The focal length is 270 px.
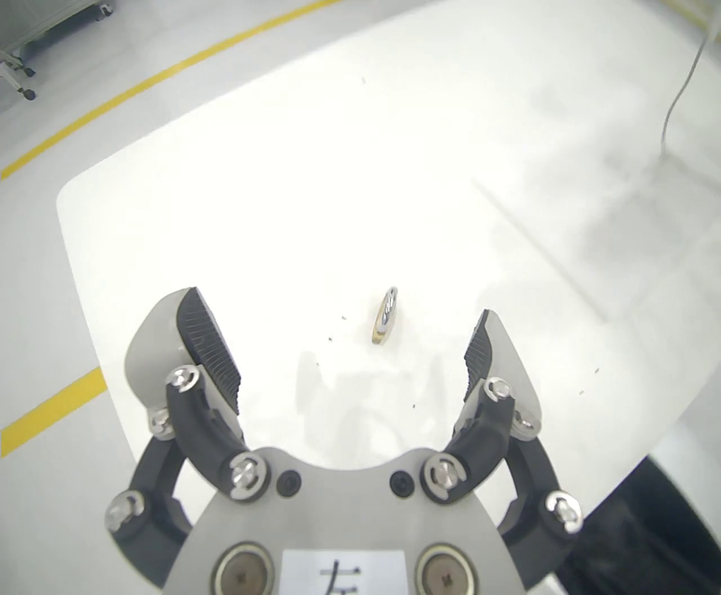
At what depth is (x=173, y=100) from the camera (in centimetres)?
136.8

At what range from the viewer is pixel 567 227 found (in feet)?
0.91

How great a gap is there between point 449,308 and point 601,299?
0.15m

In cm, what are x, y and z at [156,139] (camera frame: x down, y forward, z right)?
(-19.7, 32.1, -24.2)

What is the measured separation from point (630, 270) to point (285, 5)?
2350 millimetres

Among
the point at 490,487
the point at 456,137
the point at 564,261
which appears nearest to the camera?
the point at 490,487

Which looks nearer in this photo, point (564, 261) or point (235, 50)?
point (564, 261)

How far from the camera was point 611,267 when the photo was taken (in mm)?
265

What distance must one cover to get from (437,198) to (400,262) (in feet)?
0.29

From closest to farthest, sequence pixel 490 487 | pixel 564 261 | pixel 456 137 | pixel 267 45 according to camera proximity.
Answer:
pixel 490 487 < pixel 564 261 < pixel 456 137 < pixel 267 45

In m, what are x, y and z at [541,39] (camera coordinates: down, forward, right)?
(-0.386, 0.363, 0.286)

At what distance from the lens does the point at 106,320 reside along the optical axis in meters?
0.26

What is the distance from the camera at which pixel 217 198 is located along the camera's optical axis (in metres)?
0.30

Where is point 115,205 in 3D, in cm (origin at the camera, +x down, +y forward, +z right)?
(-10.6, 29.6, -27.0)

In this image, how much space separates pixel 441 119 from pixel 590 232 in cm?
21.3

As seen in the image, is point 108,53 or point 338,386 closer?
point 338,386

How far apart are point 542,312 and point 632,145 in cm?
27.4

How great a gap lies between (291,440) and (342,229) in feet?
0.68

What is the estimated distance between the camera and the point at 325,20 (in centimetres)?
149.0

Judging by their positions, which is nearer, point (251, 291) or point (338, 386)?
point (338, 386)

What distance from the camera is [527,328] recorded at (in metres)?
0.25

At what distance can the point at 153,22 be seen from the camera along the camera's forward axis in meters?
1.61

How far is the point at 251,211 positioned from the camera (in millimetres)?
291
